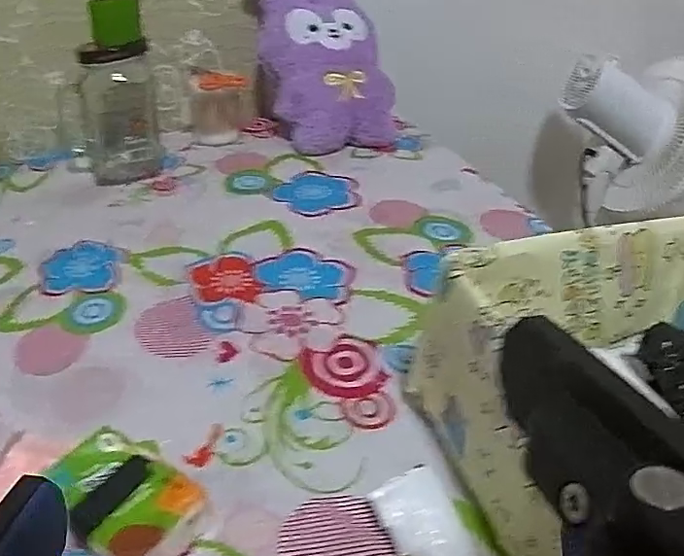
Operator: what is distance between the surface at column 627, row 37 and the surface at column 123, row 45
In centimetres, please. Number only.
Robot: 81.4
Operator: Work out how far the surface at column 405, row 1 is from the camera's viewpoint. In centimetres, please. Number only.
Robot: 73.6
Operator: Would you say the surface at column 426, row 272 sits under 20 cm away from the camera?
Robot: no
Operator: please estimate depth for the surface at column 627, row 37
In centimetres, please. Number only.
Robot: 88.9
Operator: i need the depth for the surface at column 320, row 140
In centimetres, please. Number only.
Robot: 62.7
Operator: Is the surface at column 28, row 274 or the surface at column 123, row 45 the nearer one?
Robot: surface at column 28, row 274
Operator: What's the length of the vector from the surface at column 426, row 272 to the surface at column 405, row 1? In centimetres, please. Number only.
Robot: 46.6
